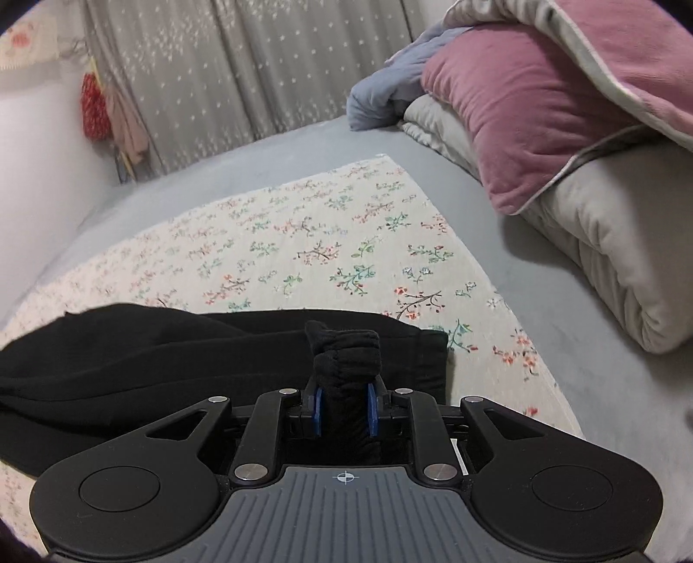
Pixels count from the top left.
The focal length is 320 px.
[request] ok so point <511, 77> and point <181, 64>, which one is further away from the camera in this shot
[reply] point <181, 64>
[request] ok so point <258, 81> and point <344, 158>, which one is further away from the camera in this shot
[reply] point <258, 81>
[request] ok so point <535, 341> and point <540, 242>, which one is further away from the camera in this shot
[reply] point <540, 242>
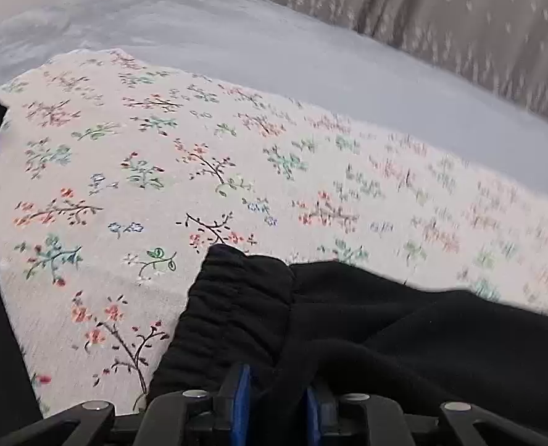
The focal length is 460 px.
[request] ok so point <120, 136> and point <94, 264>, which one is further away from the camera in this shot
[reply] point <120, 136>
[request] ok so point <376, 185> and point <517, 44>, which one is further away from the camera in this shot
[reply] point <517, 44>
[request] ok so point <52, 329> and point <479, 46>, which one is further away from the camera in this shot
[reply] point <479, 46>
